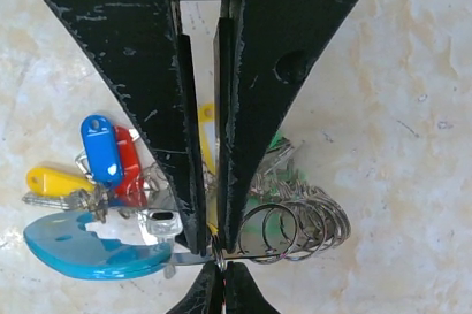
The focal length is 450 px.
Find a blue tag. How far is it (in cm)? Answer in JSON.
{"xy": [97, 130], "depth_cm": 29.1}
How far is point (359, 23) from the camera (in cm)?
28.9
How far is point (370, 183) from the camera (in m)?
0.315
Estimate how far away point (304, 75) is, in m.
0.089
